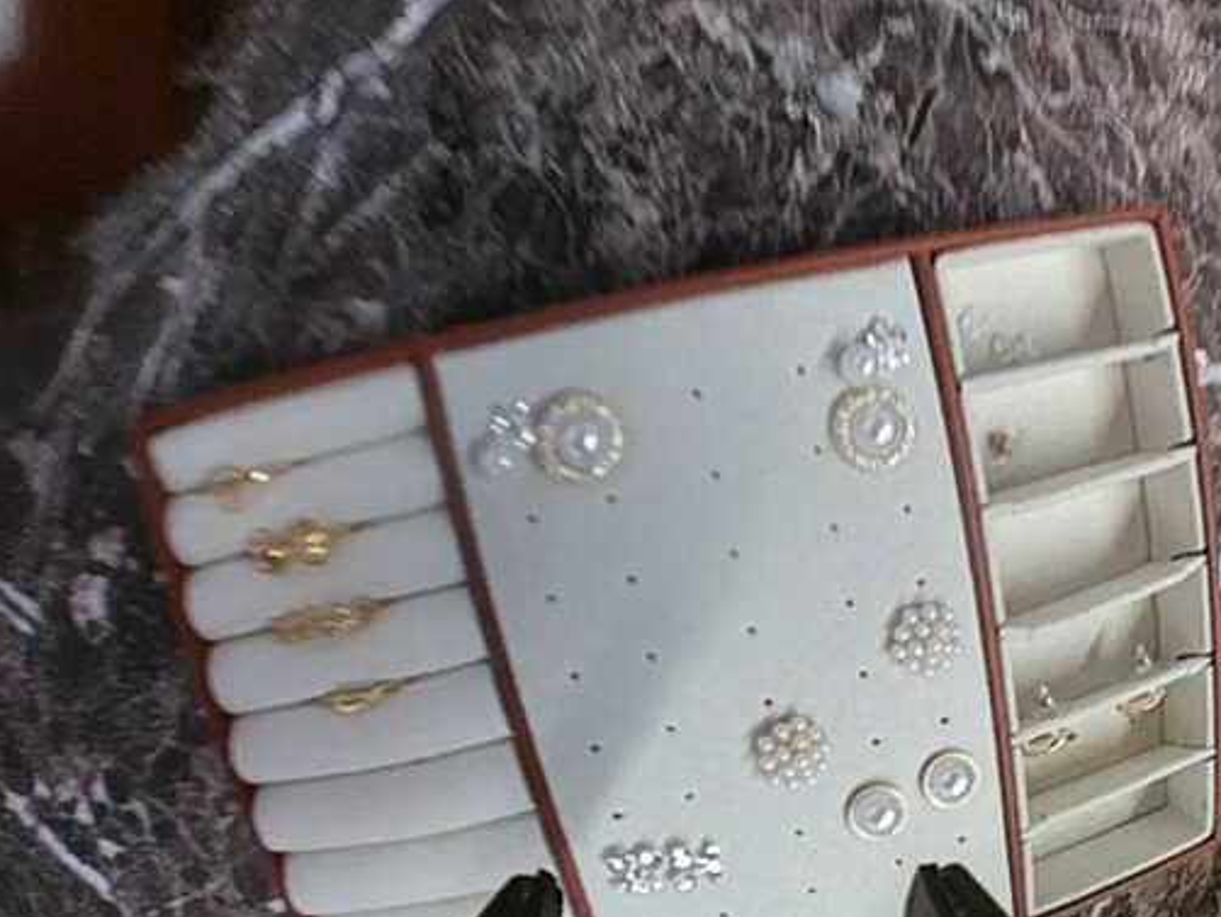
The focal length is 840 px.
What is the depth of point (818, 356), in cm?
14.7
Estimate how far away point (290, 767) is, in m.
0.138
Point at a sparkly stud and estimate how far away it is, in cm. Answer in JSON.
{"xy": [871, 417], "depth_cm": 14.7}
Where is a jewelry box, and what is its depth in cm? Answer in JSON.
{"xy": [726, 599], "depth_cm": 14.7}
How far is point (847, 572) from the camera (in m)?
0.150
